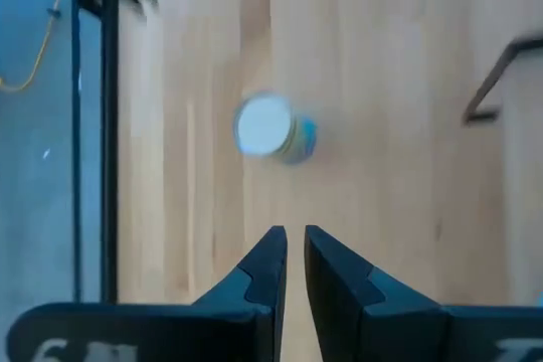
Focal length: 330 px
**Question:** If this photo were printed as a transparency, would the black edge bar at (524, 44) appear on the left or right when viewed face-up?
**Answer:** right

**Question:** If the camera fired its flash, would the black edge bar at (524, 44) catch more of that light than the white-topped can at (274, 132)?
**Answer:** yes

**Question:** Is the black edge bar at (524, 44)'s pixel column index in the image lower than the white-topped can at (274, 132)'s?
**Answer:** no

